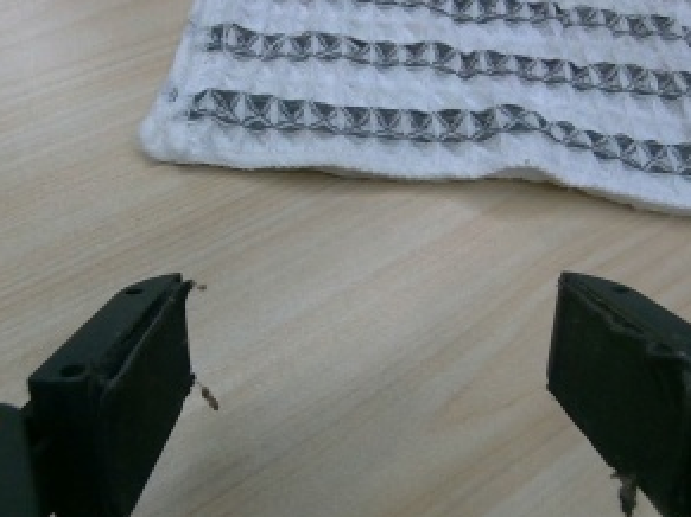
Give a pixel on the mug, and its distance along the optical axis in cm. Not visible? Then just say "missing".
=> missing
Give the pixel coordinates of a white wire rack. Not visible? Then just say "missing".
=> missing
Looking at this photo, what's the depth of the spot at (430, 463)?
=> The spot at (430, 463) sits about 12.0 centimetres away.
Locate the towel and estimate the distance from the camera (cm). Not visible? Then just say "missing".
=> (490, 88), 18.0 centimetres
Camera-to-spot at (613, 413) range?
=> 7.9 centimetres from the camera.
